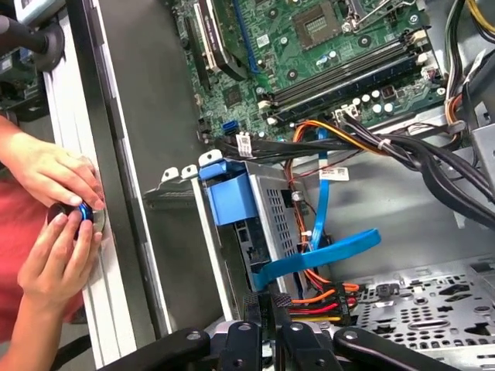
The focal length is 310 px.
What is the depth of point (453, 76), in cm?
26.0
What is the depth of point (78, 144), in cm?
49.6
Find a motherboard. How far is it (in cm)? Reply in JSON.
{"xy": [274, 65], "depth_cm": 33.6}
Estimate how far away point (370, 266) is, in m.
0.310
